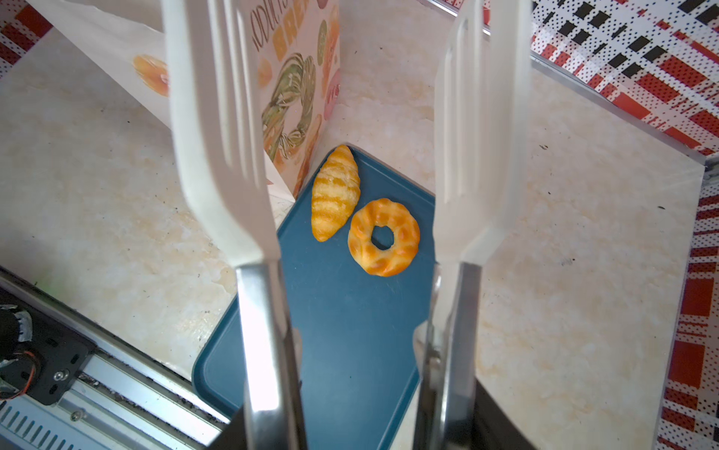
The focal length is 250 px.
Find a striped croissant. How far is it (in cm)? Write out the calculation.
Pixel: (335, 188)
Opposite edges: (333, 235), (339, 146)
Span in pixels = sqrt((339 - 333)^2 + (235 - 146)^2) = 89 px
True span: about 12.4 cm
Depth = focal length * true span / span in pixels = 250 * 12.4 / 89 = 34.8 cm
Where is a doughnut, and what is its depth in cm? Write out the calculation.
Pixel: (383, 213)
Opposite edges: (361, 209), (406, 267)
Span in pixels = sqrt((406 - 361)^2 + (267 - 209)^2) = 73 px
True span: about 10.0 cm
Depth = focal length * true span / span in pixels = 250 * 10.0 / 73 = 34.2 cm
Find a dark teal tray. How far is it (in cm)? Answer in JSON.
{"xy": [358, 313], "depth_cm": 35.8}
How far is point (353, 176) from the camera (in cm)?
36.3
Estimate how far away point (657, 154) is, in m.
0.473
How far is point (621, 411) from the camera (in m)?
0.373
